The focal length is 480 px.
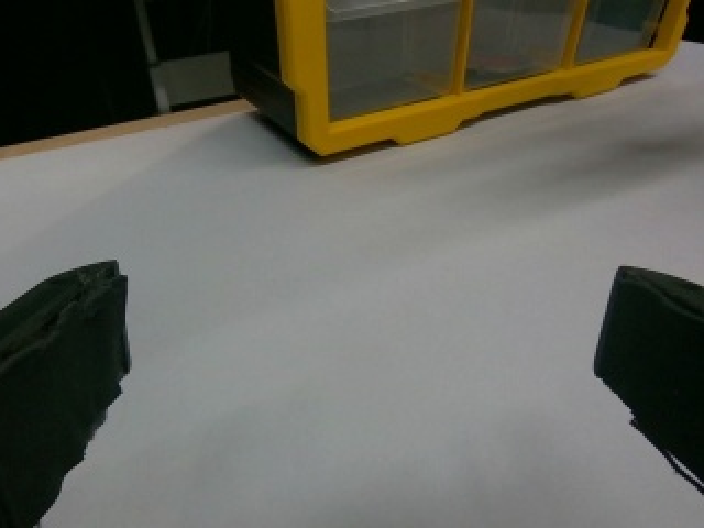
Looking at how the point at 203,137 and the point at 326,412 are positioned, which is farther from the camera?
the point at 203,137

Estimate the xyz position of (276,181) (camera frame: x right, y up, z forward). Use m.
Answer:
(-0.051, 0.055, 0.318)

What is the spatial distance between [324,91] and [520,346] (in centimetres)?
20.0

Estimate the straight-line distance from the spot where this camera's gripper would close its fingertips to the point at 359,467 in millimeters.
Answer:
71

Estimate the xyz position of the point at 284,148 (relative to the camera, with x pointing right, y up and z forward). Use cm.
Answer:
(-5.2, 8.8, 36.3)

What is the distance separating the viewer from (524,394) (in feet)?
0.587

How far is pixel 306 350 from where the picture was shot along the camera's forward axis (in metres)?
0.196

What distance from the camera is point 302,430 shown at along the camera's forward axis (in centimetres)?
16.5

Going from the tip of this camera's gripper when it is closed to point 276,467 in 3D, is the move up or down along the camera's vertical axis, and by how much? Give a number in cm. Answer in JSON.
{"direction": "down", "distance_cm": 5.9}

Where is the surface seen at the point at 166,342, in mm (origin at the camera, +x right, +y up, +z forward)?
(-80, -33, 199)

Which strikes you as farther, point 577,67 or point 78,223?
point 577,67

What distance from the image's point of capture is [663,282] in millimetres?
83

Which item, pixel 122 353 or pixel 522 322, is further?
pixel 522 322

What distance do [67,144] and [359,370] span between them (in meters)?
0.351

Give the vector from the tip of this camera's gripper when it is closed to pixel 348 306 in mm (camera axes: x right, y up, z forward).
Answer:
(-3, -12, 103)

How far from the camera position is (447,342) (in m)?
0.200

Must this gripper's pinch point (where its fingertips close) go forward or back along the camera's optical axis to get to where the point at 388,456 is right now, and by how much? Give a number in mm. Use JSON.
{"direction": "forward", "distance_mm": 44}

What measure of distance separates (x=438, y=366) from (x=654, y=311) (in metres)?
0.115

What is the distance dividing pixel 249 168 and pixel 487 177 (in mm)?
162

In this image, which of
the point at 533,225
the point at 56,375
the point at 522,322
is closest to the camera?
the point at 56,375

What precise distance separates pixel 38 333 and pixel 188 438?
0.114 metres

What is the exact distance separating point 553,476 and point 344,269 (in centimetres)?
12.6

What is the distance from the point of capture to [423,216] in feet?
0.920

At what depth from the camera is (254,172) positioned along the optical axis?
32.9cm

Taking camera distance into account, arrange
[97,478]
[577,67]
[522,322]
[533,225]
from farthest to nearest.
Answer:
[577,67]
[533,225]
[522,322]
[97,478]

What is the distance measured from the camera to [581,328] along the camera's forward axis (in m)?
0.207

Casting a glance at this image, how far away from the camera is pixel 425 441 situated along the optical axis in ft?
0.536
